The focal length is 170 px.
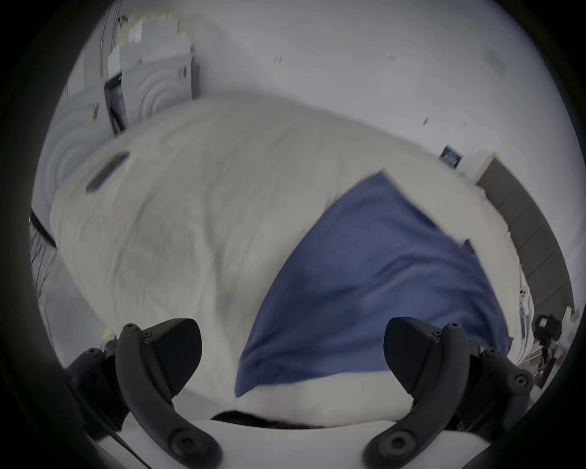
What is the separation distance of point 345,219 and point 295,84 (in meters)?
1.038

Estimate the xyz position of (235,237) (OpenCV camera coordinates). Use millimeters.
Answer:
(-80, 3, 231)

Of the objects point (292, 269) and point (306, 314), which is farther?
point (292, 269)

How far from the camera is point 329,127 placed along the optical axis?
548mm

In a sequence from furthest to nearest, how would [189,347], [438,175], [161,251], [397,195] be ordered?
[438,175] → [397,195] → [161,251] → [189,347]

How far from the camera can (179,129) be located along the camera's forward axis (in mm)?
401

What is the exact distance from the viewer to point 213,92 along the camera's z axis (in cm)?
89.7

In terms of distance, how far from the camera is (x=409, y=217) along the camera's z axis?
0.306m

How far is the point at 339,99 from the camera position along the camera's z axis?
0.812 m

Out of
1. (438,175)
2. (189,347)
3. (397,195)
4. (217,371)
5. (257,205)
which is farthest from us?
(438,175)

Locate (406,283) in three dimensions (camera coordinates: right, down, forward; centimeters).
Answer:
(17.7, 7.6, 22.8)

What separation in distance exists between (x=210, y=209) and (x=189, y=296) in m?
0.136

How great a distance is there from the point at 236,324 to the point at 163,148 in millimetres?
458

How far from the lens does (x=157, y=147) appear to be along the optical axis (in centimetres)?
33.3

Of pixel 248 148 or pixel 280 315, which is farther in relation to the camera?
pixel 248 148

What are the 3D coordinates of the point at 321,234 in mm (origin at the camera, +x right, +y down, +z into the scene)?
(41, -2, 256)

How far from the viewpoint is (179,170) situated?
0.952ft

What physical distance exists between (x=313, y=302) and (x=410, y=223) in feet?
0.846

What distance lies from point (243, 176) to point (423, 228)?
14.98 inches

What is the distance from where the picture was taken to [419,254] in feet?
0.855

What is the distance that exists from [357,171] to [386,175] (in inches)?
3.55

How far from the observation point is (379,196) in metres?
0.331

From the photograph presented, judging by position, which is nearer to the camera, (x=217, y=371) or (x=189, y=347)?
(x=189, y=347)
